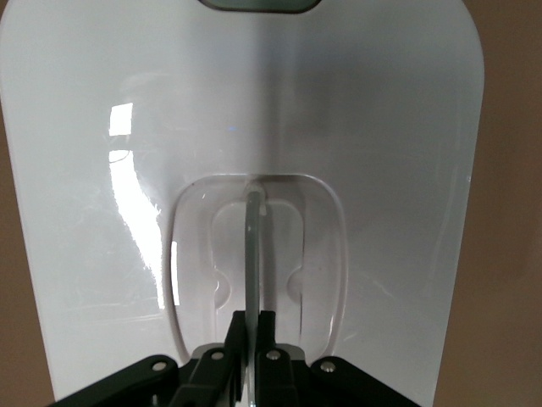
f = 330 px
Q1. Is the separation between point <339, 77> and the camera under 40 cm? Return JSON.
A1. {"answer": true}

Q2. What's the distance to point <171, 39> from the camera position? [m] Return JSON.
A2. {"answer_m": 0.184}

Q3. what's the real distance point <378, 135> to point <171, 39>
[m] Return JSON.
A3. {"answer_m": 0.137}

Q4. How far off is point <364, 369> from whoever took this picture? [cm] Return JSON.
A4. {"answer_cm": 23.5}

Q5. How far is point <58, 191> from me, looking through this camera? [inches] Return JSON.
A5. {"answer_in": 8.0}

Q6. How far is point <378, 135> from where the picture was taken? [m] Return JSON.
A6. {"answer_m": 0.210}

